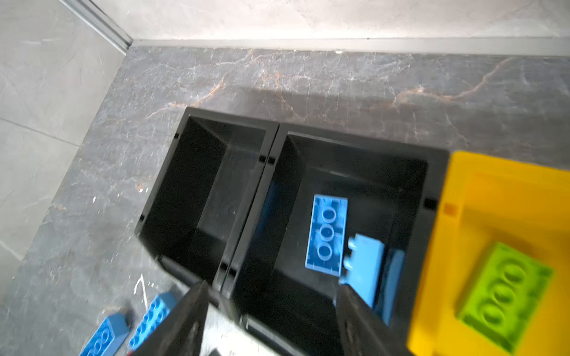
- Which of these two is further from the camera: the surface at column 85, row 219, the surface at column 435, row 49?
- From the camera's viewpoint, the farther of the surface at column 85, row 219 and the surface at column 435, row 49 is the surface at column 85, row 219.
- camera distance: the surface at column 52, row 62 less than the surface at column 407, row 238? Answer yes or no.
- No.
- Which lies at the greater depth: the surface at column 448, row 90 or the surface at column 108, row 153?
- Comparing the surface at column 448, row 90 with the surface at column 108, row 153, the object at greater depth is the surface at column 108, row 153.
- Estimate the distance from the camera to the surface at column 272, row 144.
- From the viewpoint of this photo, the surface at column 272, row 144 is 17.0 centimeters away.
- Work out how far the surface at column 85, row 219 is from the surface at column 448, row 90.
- The estimated distance from the surface at column 448, row 90 to the surface at column 85, row 219 is 58.9 centimeters.
